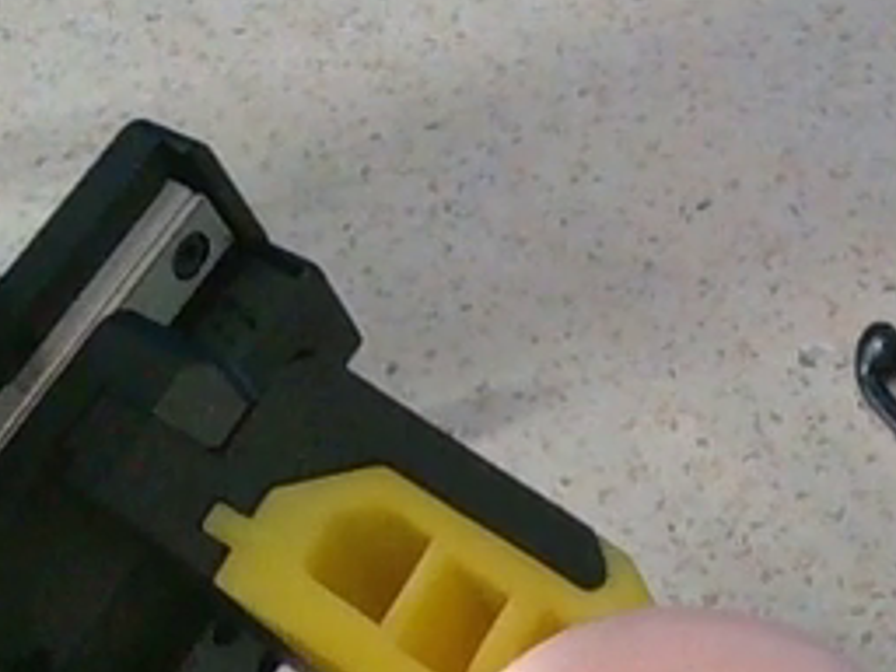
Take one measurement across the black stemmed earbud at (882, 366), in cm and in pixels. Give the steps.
Actual span ~ 3.0 cm
Edge pixels: (875, 322), (893, 436)
Span in pixels = sqrt((893 - 875)**2 + (436 - 322)**2) = 115 px
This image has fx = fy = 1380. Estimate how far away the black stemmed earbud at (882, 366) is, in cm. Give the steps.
Depth = focal length * actual span / span in pixels = 1380 * 3.0 / 115 = 36.0 cm
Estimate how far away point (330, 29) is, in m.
0.477
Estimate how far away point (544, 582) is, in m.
0.138
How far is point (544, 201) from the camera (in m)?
0.419
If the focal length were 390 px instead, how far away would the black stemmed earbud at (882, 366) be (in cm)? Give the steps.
Depth = focal length * actual span / span in pixels = 390 * 3.0 / 115 = 10.2 cm
